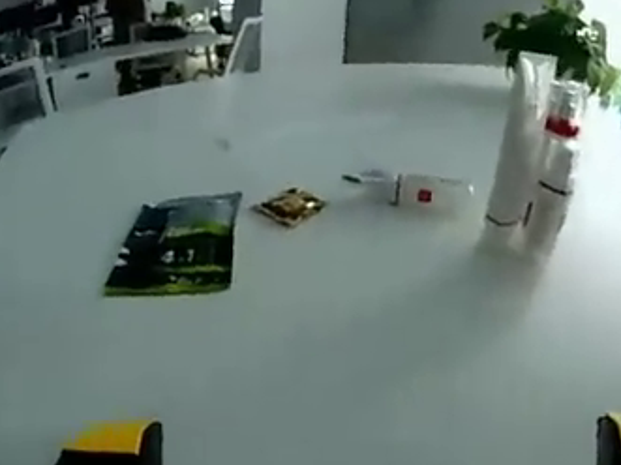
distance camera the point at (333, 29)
113.4 in
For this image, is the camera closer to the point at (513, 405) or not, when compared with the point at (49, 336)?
yep
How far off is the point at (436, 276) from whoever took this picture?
12.8 in
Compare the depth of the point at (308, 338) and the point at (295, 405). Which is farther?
the point at (308, 338)
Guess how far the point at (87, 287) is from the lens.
12.5 in
